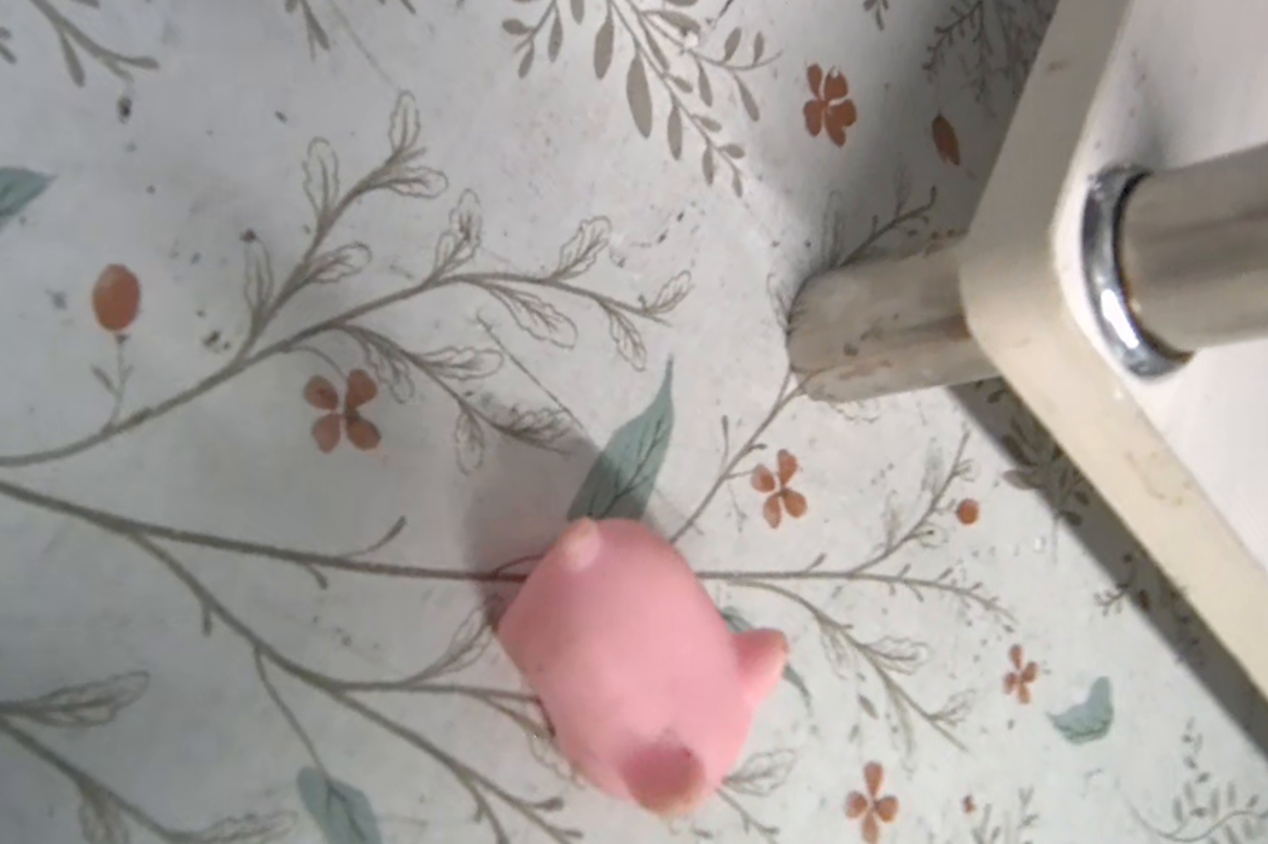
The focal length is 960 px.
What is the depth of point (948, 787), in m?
0.205
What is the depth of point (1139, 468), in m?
0.149
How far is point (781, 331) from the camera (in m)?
0.192
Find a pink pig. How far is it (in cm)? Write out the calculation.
Pixel: (633, 671)
Edge pixels: (526, 576), (742, 756)
Span in the image = sqrt((742 - 526)**2 + (756 - 576)**2) = 281 px
Actual span ~ 4.2 cm
Depth = focal length * actual span / span in the image = 960 * 4.2 / 281 = 14.3 cm
